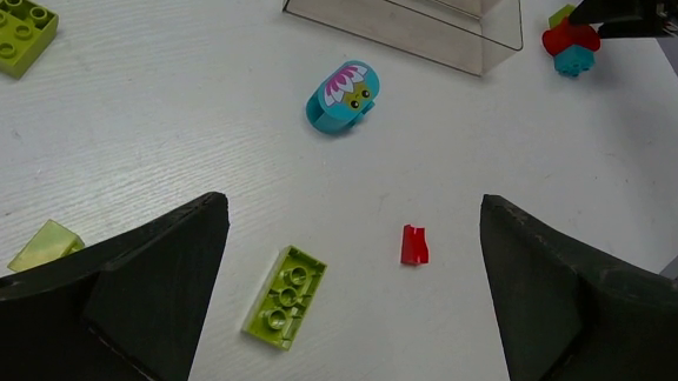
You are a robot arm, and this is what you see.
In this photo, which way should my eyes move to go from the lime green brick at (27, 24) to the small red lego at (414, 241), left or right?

Right

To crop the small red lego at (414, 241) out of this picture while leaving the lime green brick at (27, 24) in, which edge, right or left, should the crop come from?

Right

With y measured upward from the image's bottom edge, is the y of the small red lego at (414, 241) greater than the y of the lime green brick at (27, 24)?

No

